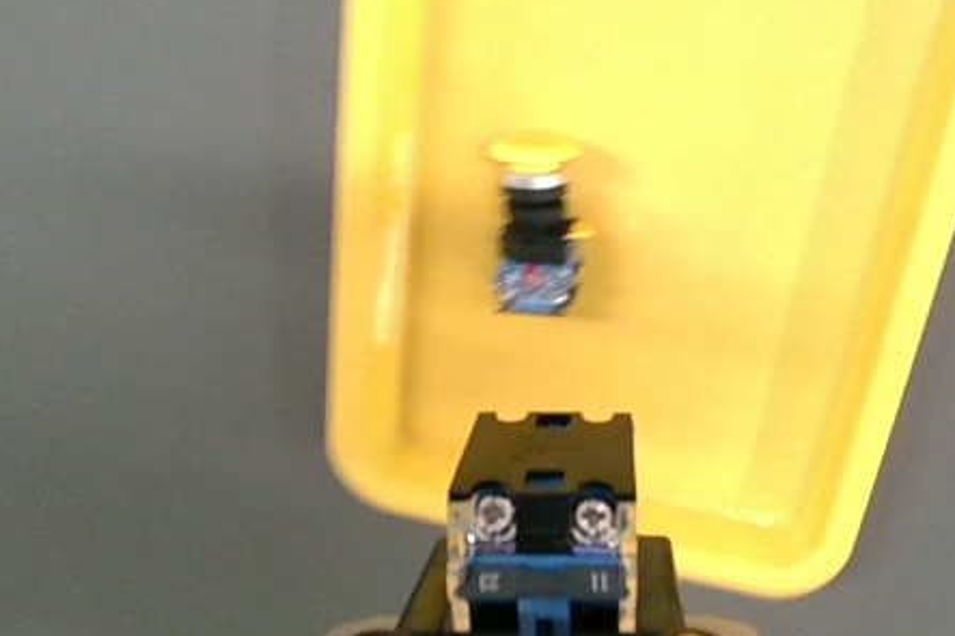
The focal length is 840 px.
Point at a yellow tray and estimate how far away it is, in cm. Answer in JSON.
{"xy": [764, 20], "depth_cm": 35.3}
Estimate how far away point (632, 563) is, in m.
0.126
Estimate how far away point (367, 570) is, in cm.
48.6
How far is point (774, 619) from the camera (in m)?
0.454
